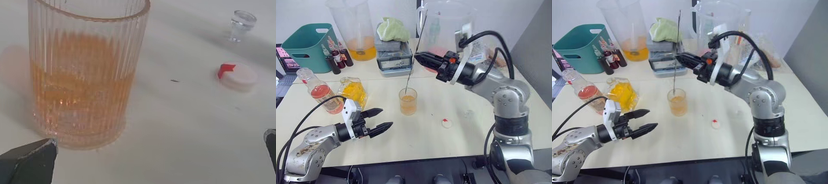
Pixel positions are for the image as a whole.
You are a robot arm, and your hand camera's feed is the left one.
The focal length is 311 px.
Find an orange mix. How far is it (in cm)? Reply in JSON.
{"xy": [82, 77], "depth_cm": 17.7}
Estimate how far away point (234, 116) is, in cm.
26.9
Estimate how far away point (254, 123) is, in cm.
26.6
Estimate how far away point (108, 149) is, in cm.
21.7
